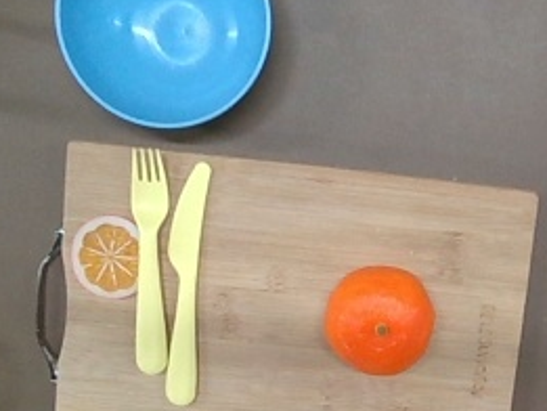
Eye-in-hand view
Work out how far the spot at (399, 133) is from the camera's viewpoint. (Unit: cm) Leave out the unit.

57.6

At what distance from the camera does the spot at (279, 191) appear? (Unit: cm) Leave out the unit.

57.9

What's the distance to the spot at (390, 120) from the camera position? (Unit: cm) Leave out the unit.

57.7

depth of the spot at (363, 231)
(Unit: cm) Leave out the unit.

57.2

